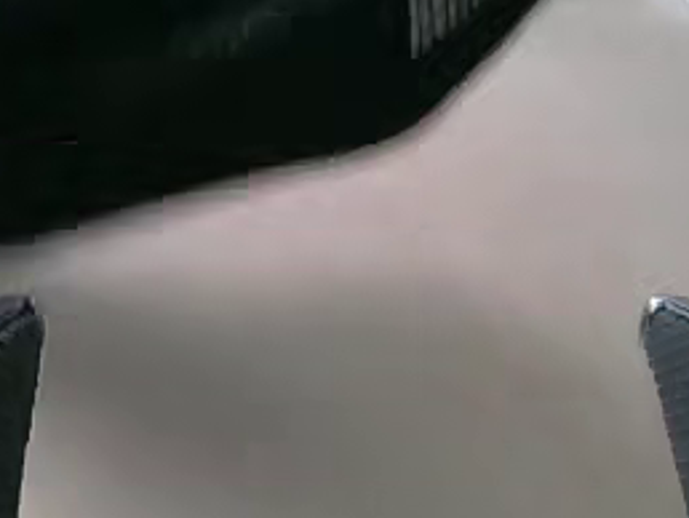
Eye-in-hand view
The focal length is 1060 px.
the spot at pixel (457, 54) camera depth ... 18.0 centimeters.
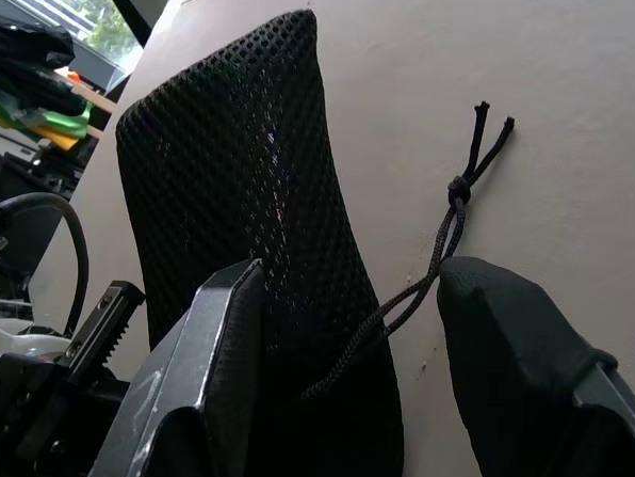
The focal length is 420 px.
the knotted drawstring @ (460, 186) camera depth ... 13.3 centimeters.
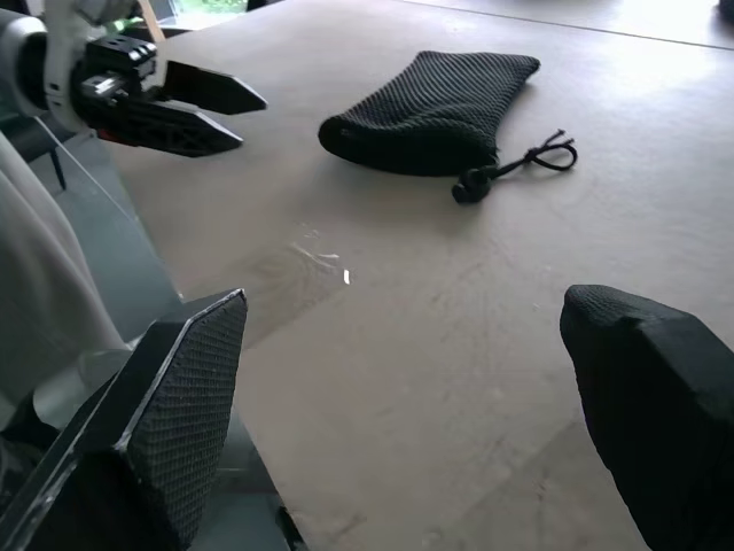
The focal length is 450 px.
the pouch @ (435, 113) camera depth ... 26.6 centimeters.
